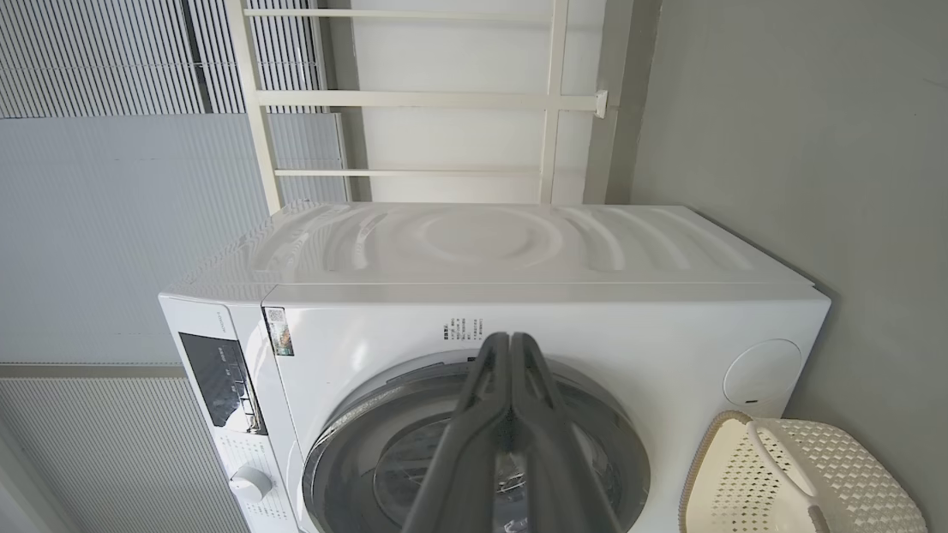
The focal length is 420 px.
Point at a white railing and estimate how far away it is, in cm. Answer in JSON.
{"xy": [553, 102], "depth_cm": 109.3}
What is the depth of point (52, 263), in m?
1.381
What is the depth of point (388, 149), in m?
1.169
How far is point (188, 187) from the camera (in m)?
1.300
